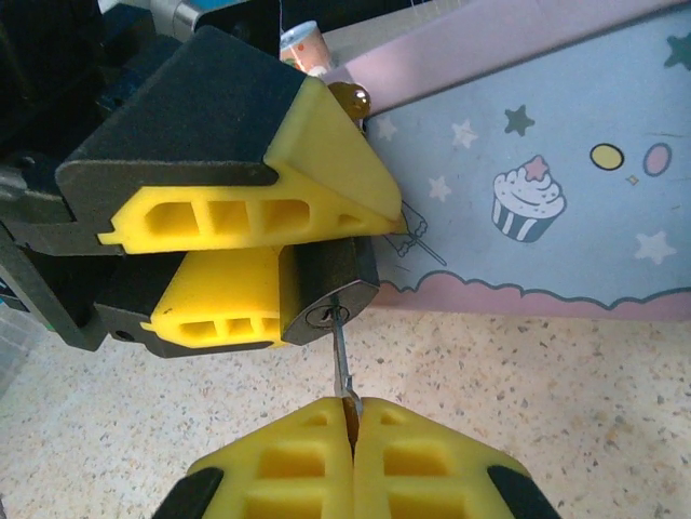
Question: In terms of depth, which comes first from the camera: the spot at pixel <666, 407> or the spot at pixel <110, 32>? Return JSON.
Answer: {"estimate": "spot at pixel <110, 32>"}

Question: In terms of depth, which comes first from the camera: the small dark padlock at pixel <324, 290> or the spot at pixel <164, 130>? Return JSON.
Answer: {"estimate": "spot at pixel <164, 130>"}

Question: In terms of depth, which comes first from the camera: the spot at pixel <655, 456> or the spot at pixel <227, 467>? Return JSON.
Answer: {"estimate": "spot at pixel <227, 467>"}

